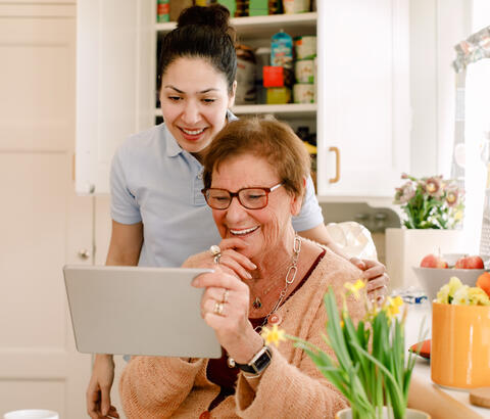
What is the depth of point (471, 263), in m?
1.562
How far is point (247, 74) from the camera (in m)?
2.512
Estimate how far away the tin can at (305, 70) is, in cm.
244.5
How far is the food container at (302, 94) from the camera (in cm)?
245.1
